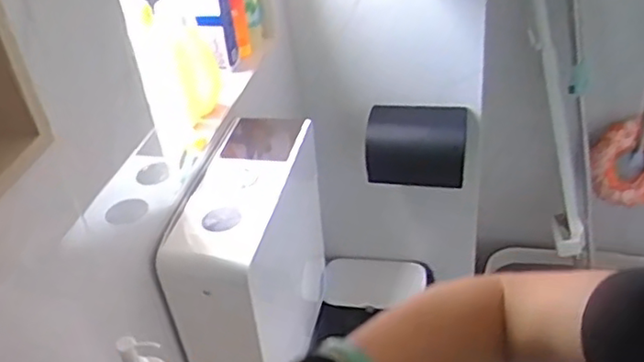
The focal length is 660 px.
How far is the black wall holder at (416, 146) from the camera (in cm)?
146.8
